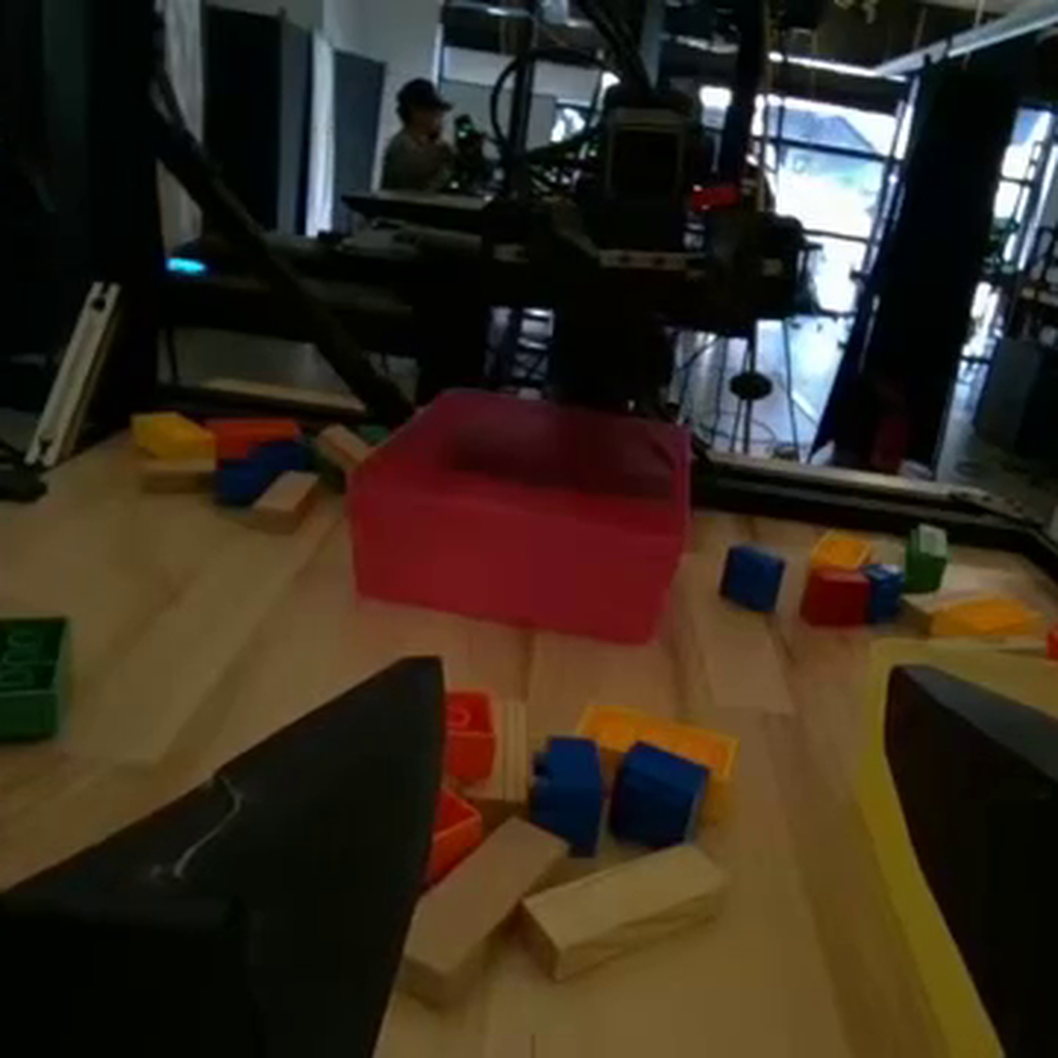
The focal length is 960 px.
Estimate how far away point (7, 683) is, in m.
0.367
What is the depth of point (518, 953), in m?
0.307
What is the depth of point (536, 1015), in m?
0.287
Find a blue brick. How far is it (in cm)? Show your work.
Location: (656, 803)
Edges: (614, 786), (700, 808)
Apparent size = sqrt((700 - 614)**2 + (808 - 786)**2) = 89 px
Actual size ~ 3.2 cm
Depth = focal length * actual size / apparent size = 960 * 3.2 / 89 = 34.5 cm
